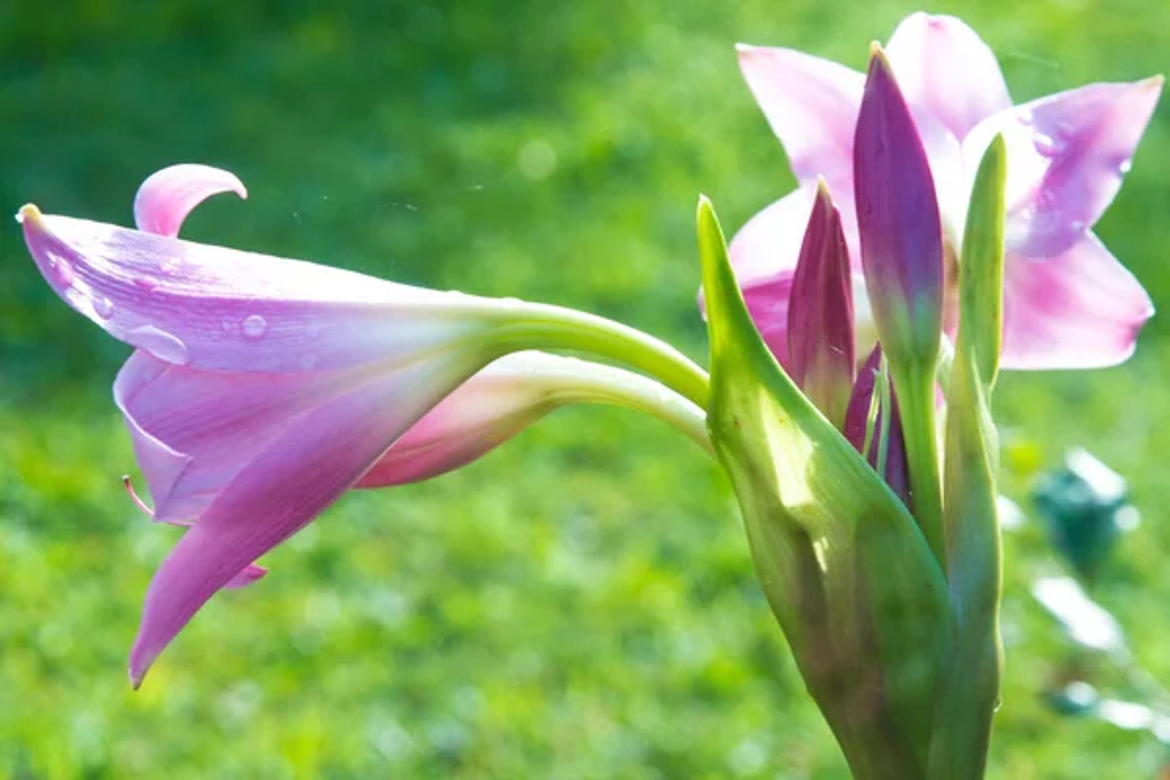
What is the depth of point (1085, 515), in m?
1.451
